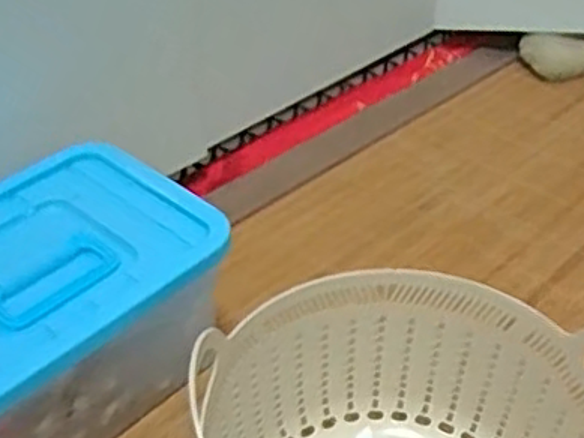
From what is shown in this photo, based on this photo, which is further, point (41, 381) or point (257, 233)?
point (257, 233)

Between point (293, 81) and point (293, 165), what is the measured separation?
0.324 ft

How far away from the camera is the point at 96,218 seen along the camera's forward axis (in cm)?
58.0

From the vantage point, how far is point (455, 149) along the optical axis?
860 mm

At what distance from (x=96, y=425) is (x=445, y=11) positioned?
0.68 meters

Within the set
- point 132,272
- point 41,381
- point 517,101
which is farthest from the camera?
point 517,101

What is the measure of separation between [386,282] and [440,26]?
57.7cm

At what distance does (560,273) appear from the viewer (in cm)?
72.7

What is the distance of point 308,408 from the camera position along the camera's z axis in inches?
22.44

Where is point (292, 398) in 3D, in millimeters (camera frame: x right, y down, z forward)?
(0, 119, 557)

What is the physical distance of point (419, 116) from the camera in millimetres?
928

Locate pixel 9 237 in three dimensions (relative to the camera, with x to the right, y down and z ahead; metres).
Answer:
(-0.187, 0.013, 0.577)

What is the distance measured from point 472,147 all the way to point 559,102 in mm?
157

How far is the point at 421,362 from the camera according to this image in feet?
1.85

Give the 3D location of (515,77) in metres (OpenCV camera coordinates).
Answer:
(0.266, -0.167, 1.001)

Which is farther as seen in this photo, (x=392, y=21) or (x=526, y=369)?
(x=392, y=21)

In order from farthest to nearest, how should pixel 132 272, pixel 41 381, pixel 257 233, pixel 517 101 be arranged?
1. pixel 517 101
2. pixel 257 233
3. pixel 132 272
4. pixel 41 381

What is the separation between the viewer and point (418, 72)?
1032 mm

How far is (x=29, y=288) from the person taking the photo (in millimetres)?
545

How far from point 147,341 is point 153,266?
2.15 inches

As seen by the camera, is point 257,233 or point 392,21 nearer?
point 257,233

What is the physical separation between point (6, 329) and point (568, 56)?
745mm

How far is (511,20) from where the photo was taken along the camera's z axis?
1046 mm
